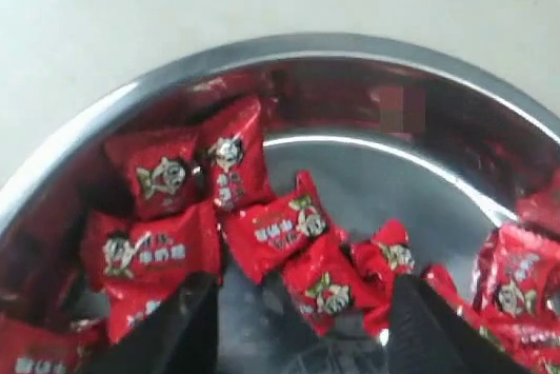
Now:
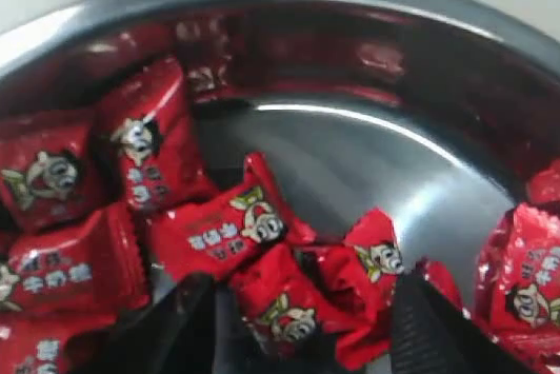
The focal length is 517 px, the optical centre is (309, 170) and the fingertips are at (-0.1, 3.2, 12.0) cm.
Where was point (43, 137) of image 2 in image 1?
[166, 146]
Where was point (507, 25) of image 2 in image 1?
[489, 80]
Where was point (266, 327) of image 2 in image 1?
[313, 299]
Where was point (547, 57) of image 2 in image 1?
[519, 105]
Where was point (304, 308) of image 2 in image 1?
[341, 285]
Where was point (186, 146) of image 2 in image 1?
[259, 161]
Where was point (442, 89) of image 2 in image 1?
[445, 128]
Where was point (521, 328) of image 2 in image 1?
[505, 318]
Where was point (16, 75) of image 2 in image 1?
[150, 103]
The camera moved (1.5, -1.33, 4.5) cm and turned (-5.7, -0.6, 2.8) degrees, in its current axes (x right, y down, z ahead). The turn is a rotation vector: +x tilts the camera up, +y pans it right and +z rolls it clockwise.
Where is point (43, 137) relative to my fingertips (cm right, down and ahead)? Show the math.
Same point in image 1: (166, 146)
Lens distortion: small
With the camera's turn undone = (166, 146) rotated by (5.7, 0.6, -2.8) degrees = (168, 101)
Parallax in x = 168 - 43 = 125 px
Pixels from centre = 168 - 309 = -141 px
Depth = (focal length * move right - pixels from centre * move ahead) / parallax = (517 * 1.5 - (-141) * 4.5) / 125 = (775.5 - (-634.5)) / 125 = 1410 / 125 = 11.3 cm
Right of the camera = (x - centre x) * depth / focal length = (43 - 309) * 11.3 / 517 = -5.8 cm
Down from the camera = (y - centre y) * depth / focal length = (137 - 170) * 11.3 / 517 = -0.7 cm
From the fingertips = (right, down, depth) - fingertips = (-5.8, -0.7, 11.3) - (-0.1, 3.2, 12.0) = (-5.7, -3.9, -0.7) cm
Would the fingertips close on that exact spot? no
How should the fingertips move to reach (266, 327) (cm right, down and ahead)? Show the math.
Same point in image 1: (313, 299)
Lens distortion: small
With the camera's turn undone = (313, 299) rotated by (5.7, 0.6, -2.8) degrees = (323, 245)
Parallax in y = 245 - 327 = -82 px
Pixels from centre = 245 - 170 = 75 px
Depth = (focal length * move down - pixels from centre * move ahead) / parallax = (517 * (-1.33) - 75 * 4.5) / (-82) = (-687.61 - 337.5) / (-82) = -1025.11 / (-82) = 12.5 cm
Right of the camera = (x - centre x) * depth / focal length = (266 - 309) * 12.5 / 517 = -1.0 cm
Down from the camera = (y - centre y) * depth / focal length = (327 - 170) * 12.5 / 517 = 3.8 cm
From the fingertips = (right, down, depth) - fingertips = (-1.0, 3.8, 12.5) - (-0.1, 3.2, 12.0) = (-0.9, 0.6, 0.5) cm
Would the fingertips close on that exact spot? yes
